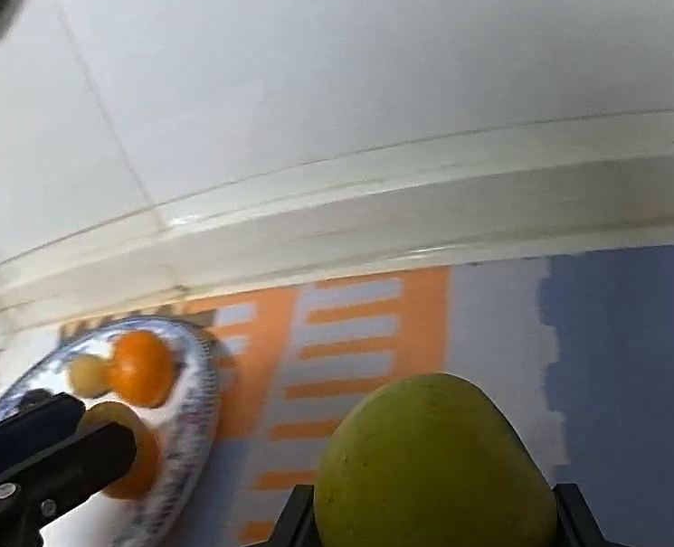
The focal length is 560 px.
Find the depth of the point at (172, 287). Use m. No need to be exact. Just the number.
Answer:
0.39
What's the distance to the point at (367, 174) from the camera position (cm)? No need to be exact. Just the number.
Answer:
32
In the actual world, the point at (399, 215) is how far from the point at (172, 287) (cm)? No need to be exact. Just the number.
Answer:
17
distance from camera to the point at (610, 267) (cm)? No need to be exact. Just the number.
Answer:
25
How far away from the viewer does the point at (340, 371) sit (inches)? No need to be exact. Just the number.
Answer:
10
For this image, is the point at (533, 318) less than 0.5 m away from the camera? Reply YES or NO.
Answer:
YES
